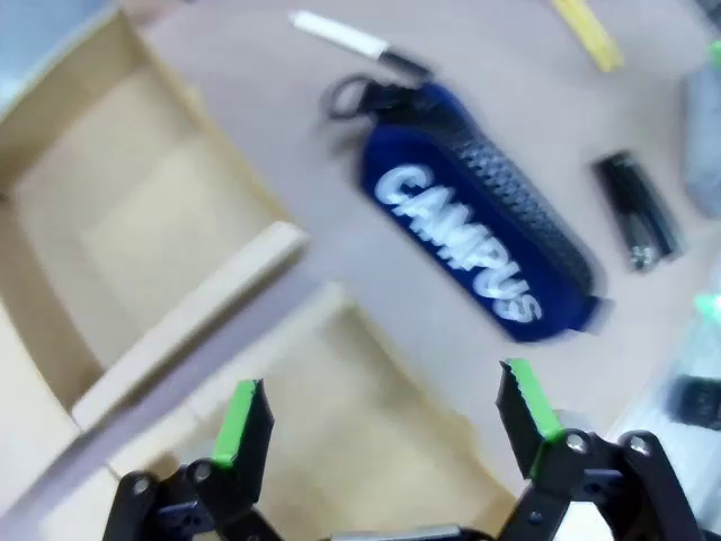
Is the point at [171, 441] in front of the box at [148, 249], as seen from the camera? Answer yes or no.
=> Yes.
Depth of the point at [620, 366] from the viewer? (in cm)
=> Roughly 33.3 centimetres.
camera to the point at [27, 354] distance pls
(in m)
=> I'd say 0.191 metres.
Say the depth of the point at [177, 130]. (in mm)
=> The camera is 302 millimetres from the point at [177, 130].
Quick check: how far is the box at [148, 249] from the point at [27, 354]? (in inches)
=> I get 5.1 inches.
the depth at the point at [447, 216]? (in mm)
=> 279 millimetres from the camera.
